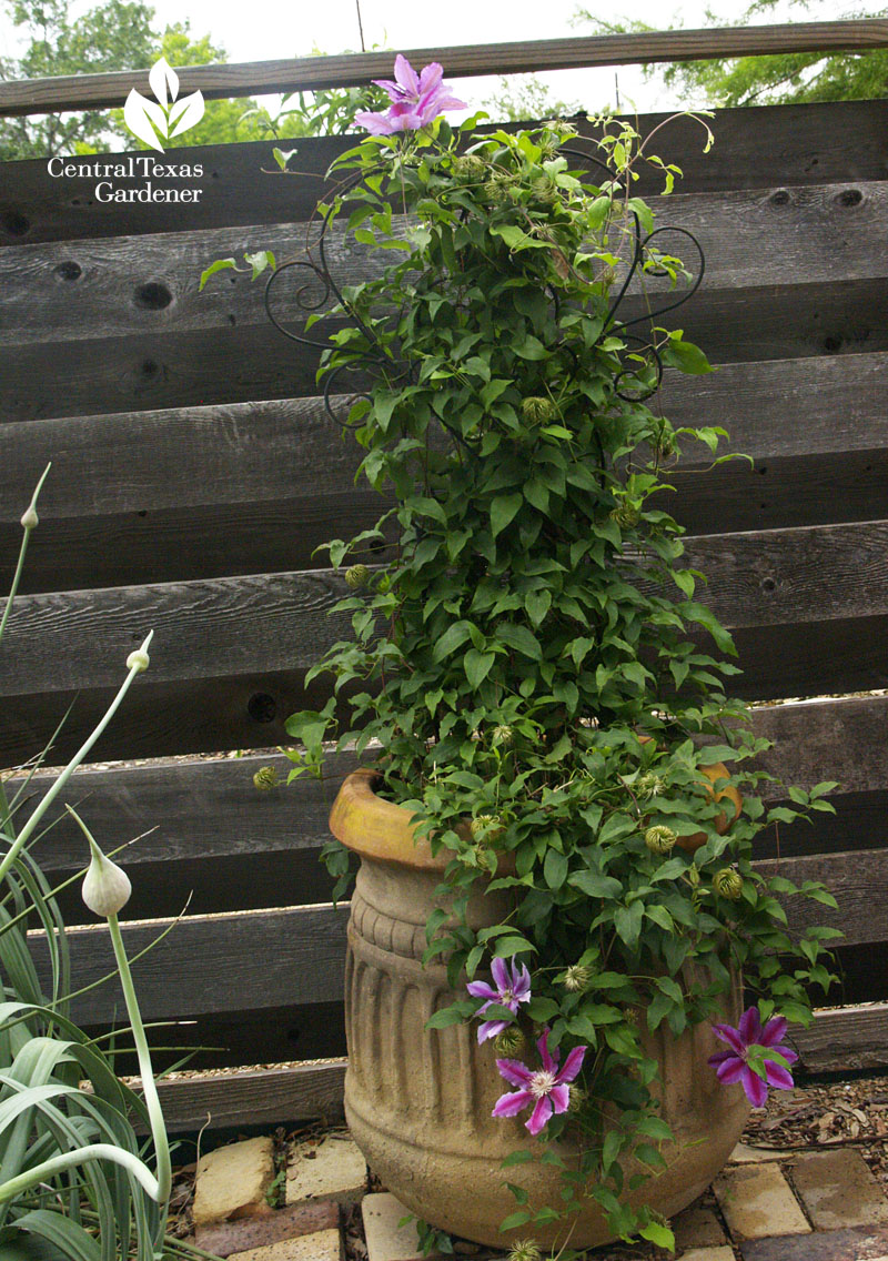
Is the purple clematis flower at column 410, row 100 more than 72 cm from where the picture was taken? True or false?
True

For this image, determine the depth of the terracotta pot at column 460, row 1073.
Approx. 180 cm

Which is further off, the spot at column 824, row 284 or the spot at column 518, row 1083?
The spot at column 824, row 284

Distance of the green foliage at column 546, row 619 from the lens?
Approx. 187 cm

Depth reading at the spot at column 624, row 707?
Approx. 182 cm

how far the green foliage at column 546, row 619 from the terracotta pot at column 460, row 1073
Approx. 58 cm

